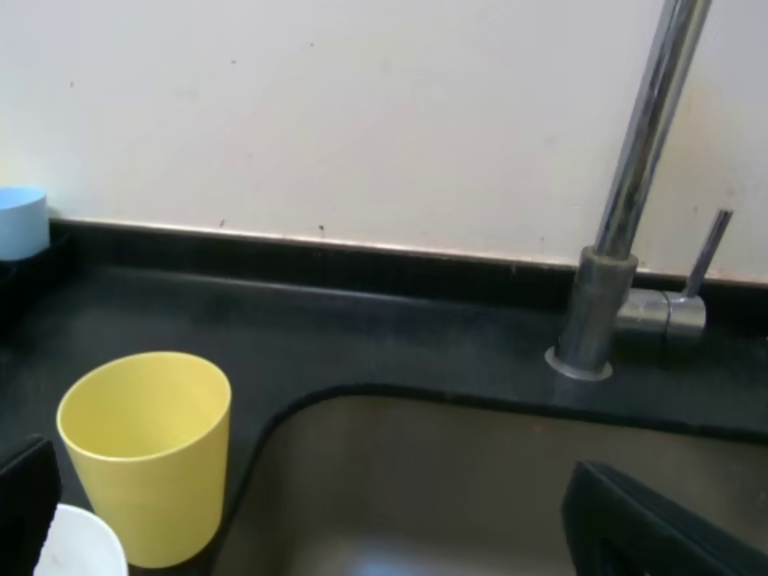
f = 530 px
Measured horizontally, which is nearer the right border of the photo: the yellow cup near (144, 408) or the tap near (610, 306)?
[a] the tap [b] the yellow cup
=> a
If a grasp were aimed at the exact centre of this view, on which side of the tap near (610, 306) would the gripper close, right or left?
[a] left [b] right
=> a
